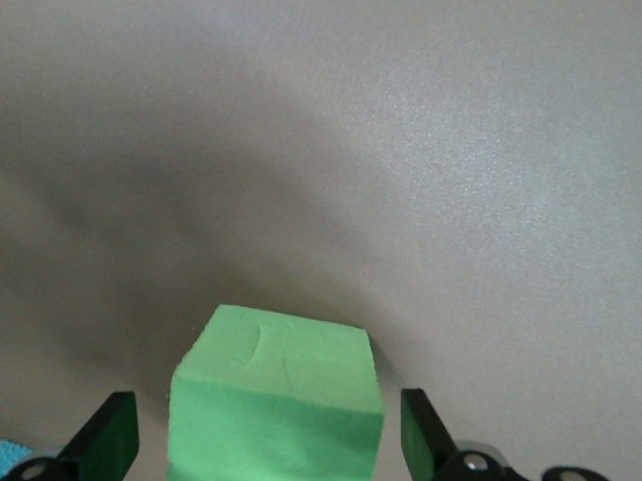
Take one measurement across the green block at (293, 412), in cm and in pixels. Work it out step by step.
True size ≈ 5.8 cm
Opposite edges: (170, 405), (383, 418)
Size in the image = √((383 − 170)² + (418 − 405)²) = 213 px
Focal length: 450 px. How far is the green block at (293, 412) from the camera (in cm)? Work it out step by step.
Distance = focal length × true size ÷ size in the image = 450 × 5.8 ÷ 213 = 12.3 cm
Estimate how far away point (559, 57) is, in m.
0.154
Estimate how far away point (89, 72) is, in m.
0.165
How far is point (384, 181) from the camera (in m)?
0.165
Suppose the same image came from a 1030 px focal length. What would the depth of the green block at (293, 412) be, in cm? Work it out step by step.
Distance = focal length × true size ÷ size in the image = 1030 × 5.8 ÷ 213 = 28.0 cm
